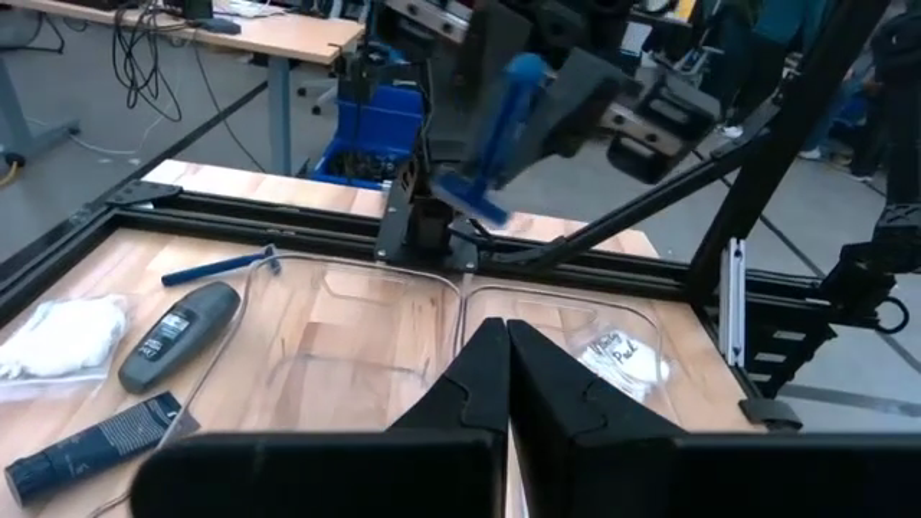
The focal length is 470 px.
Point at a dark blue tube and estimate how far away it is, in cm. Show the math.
Position in the image: (89, 442)
Endpoints: (86, 428), (105, 469)
Span in pixels = sqrt((105 - 86)^2 + (469 - 428)^2) = 45 px
Real span: about 3.2 cm
Depth = focal length * real span / span in pixels = 470 * 3.2 / 45 = 33.4 cm
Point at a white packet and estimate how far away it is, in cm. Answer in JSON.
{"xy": [56, 334], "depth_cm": 37.9}
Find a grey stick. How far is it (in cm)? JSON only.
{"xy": [174, 334], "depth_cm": 39.2}
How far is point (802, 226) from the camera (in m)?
3.130
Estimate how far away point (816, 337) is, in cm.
65.0
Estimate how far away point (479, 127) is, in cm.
20.1
